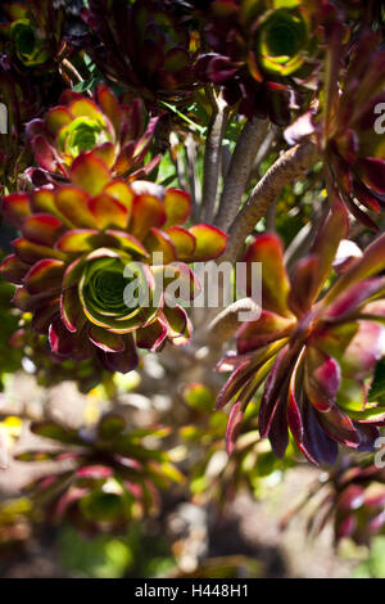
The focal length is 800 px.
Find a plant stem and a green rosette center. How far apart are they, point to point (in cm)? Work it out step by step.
Plant stem: pixel (213, 159), depth ≈ 74.3 cm
Green rosette center: pixel (282, 41), depth ≈ 59.8 cm
Offset in the image plane ≈ 7.8 cm
Depth offset = 74.3 − 59.8 = 14.5 cm
Distance = √(offset in the image plane² + depth offset²) = √(7.8² + 14.5²) = 16.5 cm
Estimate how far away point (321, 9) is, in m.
0.58
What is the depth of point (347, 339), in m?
0.56
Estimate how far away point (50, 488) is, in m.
0.96
